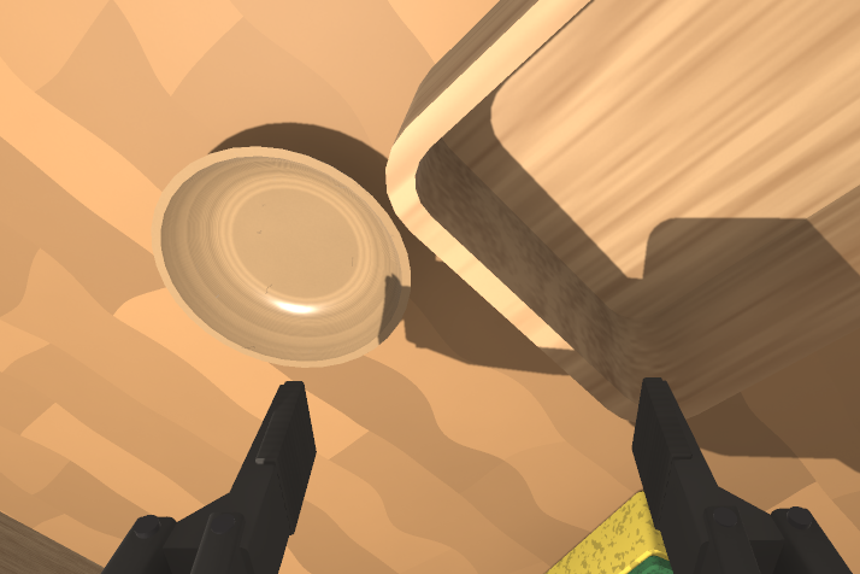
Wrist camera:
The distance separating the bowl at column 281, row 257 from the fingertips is 9.7 cm.
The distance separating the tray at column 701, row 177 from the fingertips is 10.3 cm.
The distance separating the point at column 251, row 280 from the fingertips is 10.6 cm.
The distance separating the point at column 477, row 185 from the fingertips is 7.2 cm.
